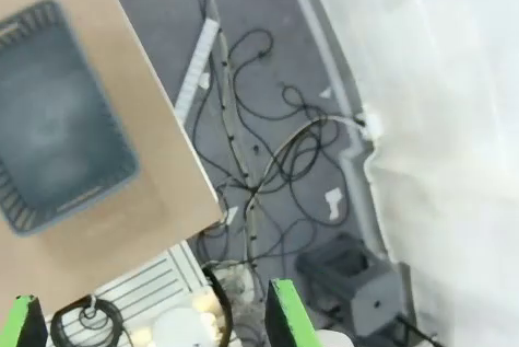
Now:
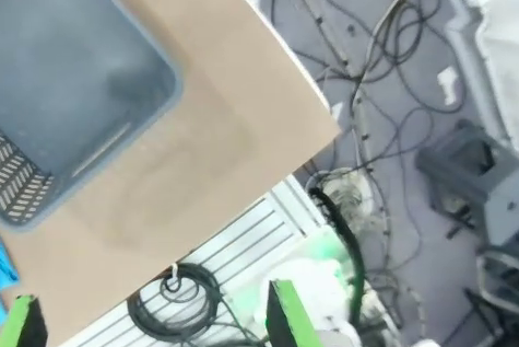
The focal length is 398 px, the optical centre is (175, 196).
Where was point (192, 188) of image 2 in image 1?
[123, 237]
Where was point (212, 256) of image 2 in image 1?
[122, 297]
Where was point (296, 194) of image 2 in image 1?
[189, 259]
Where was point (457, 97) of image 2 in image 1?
[340, 214]
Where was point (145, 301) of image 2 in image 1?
[65, 325]
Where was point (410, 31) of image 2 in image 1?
[306, 155]
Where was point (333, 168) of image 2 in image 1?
[223, 259]
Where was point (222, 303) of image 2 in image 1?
[122, 336]
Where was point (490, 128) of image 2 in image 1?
[369, 242]
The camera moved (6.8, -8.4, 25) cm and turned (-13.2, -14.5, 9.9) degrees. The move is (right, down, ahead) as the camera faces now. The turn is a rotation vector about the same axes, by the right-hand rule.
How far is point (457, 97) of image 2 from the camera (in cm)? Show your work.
In image 1: (340, 214)
Lens distortion: too large to triangulate
Depth: about 128.8 cm
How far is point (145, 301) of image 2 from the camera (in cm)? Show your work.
In image 1: (65, 325)
Lens distortion: too large to triangulate
Depth: about 72.5 cm
